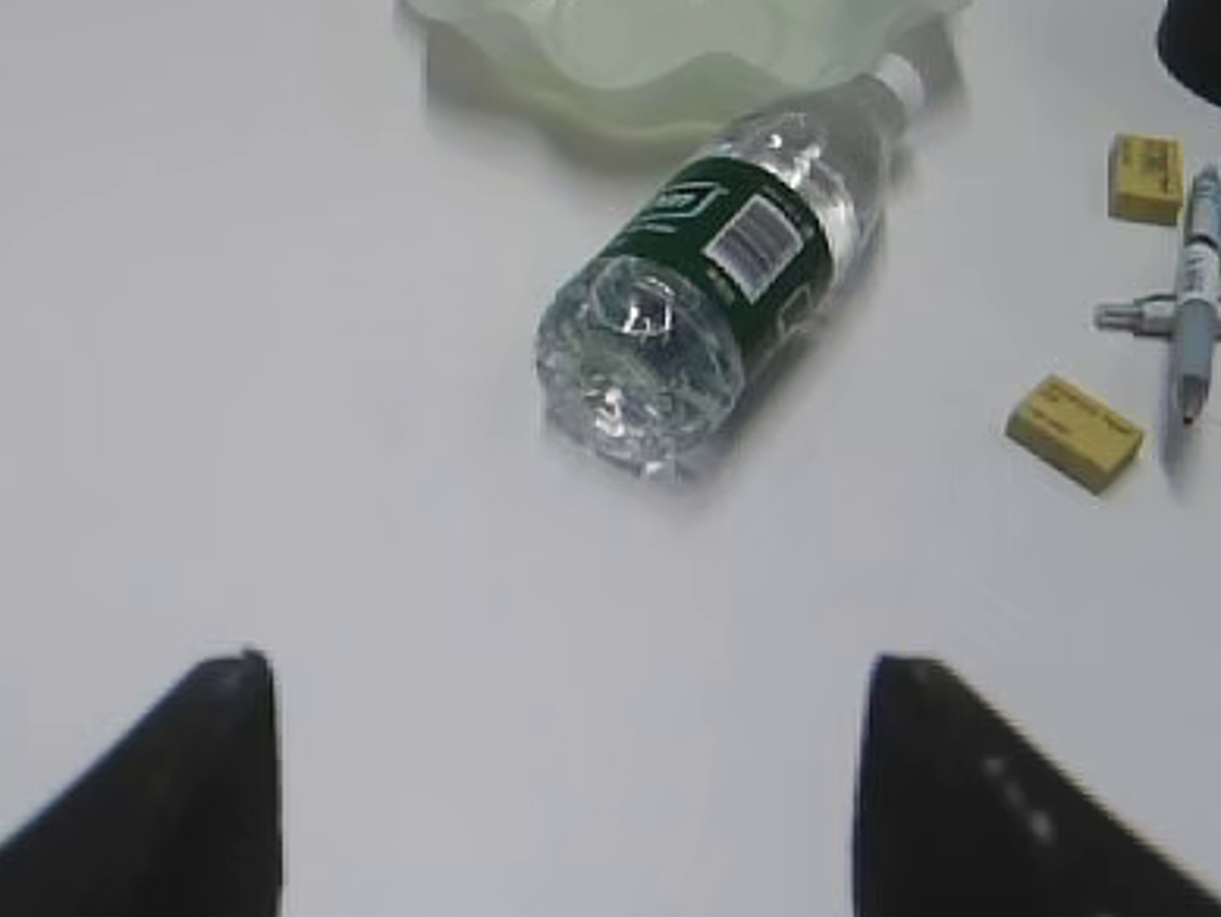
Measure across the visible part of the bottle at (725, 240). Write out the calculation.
Actual span ≈ 5.7 cm
Opposite edges: (662, 189), (815, 314)
Apparent span = √((815 - 662)² + (314 - 189)²) = 198 px
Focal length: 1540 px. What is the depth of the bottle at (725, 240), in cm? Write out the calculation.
Distance = focal length · actual span / apparent span = 1540 · 5.7 / 198 = 44.3 cm
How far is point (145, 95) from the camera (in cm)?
57.2
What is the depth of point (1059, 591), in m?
0.423
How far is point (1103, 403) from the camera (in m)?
0.470
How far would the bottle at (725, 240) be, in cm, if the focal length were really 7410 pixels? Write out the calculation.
Distance = focal length · actual span / apparent span = 7410 · 5.7 / 198 = 213.3 cm
